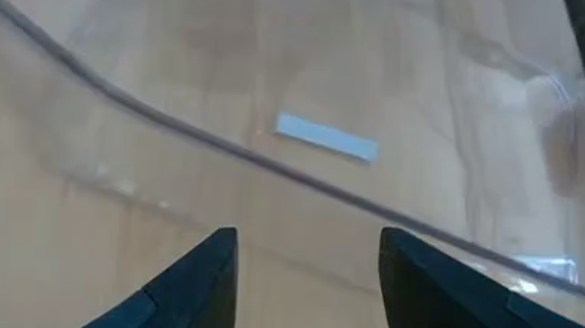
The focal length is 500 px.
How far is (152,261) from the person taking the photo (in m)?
0.17

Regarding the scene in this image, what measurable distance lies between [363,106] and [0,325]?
0.538 ft

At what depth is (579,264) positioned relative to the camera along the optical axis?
9.13 inches

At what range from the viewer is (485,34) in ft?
0.88

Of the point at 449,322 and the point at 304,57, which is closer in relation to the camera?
the point at 449,322

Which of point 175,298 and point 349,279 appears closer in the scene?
point 175,298

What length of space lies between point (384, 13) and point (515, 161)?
96mm

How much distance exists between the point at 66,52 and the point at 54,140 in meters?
0.04

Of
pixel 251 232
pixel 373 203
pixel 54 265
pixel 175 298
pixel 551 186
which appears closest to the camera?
pixel 175 298

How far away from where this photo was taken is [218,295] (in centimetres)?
8.0

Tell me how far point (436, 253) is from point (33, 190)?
0.454ft

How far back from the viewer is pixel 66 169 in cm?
17.4

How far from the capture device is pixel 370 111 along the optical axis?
0.743 ft

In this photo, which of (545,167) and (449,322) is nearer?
(449,322)

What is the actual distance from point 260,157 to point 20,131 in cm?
9.0

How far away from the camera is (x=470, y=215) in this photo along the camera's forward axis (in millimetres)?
223

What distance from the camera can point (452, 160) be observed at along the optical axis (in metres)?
0.23

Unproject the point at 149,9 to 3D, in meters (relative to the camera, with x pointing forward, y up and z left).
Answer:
(0.209, 0.066, 0.062)

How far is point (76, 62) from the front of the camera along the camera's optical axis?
0.19 metres

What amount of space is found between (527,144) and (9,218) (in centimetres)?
22.9

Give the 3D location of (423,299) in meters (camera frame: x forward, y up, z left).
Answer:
(0.084, -0.023, -0.021)

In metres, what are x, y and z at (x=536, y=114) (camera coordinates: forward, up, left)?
(0.259, 0.025, -0.123)

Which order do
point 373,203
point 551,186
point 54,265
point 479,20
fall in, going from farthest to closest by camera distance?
point 479,20 > point 551,186 > point 373,203 > point 54,265
